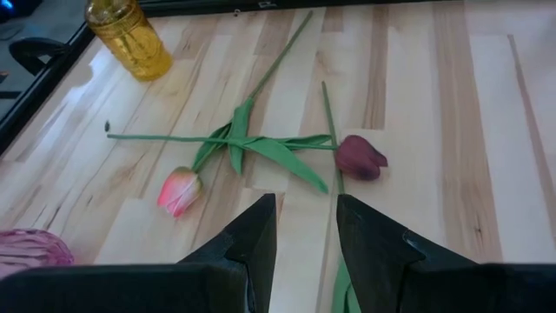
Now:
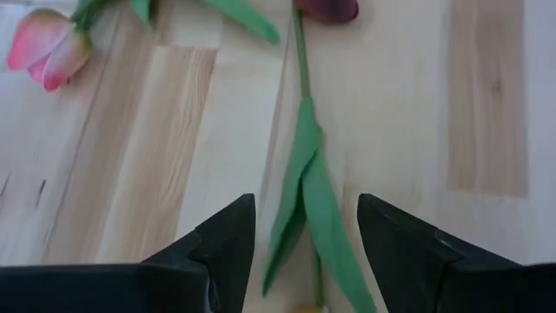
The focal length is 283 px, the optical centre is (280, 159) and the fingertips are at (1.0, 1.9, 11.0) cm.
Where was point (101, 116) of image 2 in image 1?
[204, 236]
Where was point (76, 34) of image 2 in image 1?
[197, 181]
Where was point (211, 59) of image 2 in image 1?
[281, 199]
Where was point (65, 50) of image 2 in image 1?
[190, 192]
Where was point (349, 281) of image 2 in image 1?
out of view
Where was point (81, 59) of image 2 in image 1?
[196, 195]
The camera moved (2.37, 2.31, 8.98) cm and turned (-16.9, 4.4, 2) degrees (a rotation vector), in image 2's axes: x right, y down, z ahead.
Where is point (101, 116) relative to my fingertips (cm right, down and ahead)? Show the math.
Same point in image 1: (204, 236)
Lens distortion: small
With the camera's turn undone = (204, 236) rotated by (16.9, -4.4, -2) degrees = (185, 154)
Shift in x = 185 - 101 = 84 px
Pixels from centre = 185 - 280 = -95 px
Depth = (focal length * move right - pixels from centre * move ahead) / shift = (283 * 2.37 - (-95) * 8.98) / 84 = (670.71 - (-853.1)) / 84 = 1523.81 / 84 = 18.1 cm
Right of the camera ≈ -11.7 cm
Down from the camera ≈ -2.7 cm
Offset = (right, down, depth) - fingertips = (-11.7, -2.7, 18.1) - (1.0, 1.9, 11.0) = (-12.7, -4.6, 7.1) cm
If I closed now, would that point be between the fingertips? no
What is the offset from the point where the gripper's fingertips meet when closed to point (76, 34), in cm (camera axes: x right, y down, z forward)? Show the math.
Same point in image 1: (197, 181)
Lens distortion: small
With the camera's turn undone = (197, 181) rotated by (16.9, -4.4, -2) degrees = (170, 99)
Shift in x = 170 - 76 = 94 px
Pixels from centre = 170 - 280 = -110 px
Depth = (focal length * move right - pixels from centre * move ahead) / shift = (283 * 2.37 - (-110) * 8.98) / 94 = (670.71 - (-987.8)) / 94 = 1658.51 / 94 = 17.6 cm
Right of the camera ≈ -12.9 cm
Down from the camera ≈ -7.9 cm
Offset = (right, down, depth) - fingertips = (-12.9, -7.9, 17.6) - (1.0, 1.9, 11.0) = (-13.9, -9.8, 6.6) cm
If I closed now, would that point be between the fingertips? no
